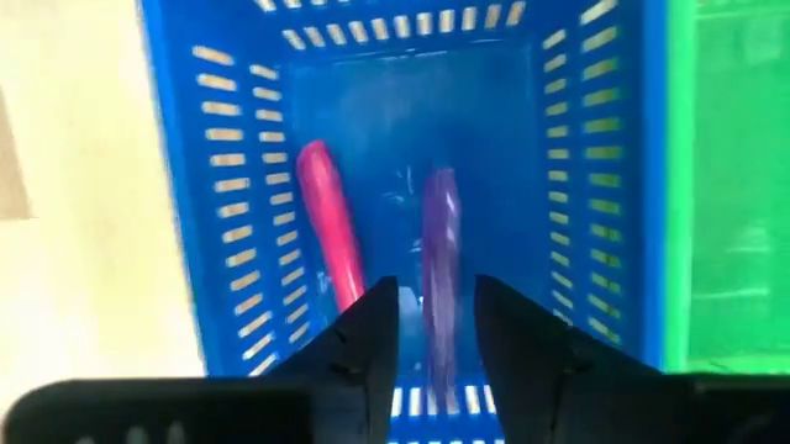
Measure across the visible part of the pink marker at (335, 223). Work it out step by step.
Physical size ≈ 1.4 cm
Edge pixels: (314, 229), (351, 219)
Size in pixels = √((351 − 314)² + (229 − 219)²) = 38 px
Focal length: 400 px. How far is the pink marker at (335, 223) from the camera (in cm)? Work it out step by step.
Depth = focal length × physical size / size in pixels = 400 × 1.4 / 38 = 14.7 cm
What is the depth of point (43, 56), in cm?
14.8
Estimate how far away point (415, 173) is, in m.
0.14
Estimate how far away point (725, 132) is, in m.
0.14
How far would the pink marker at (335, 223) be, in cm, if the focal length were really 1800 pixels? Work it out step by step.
Depth = focal length × physical size / size in pixels = 1800 × 1.4 / 38 = 66.3 cm
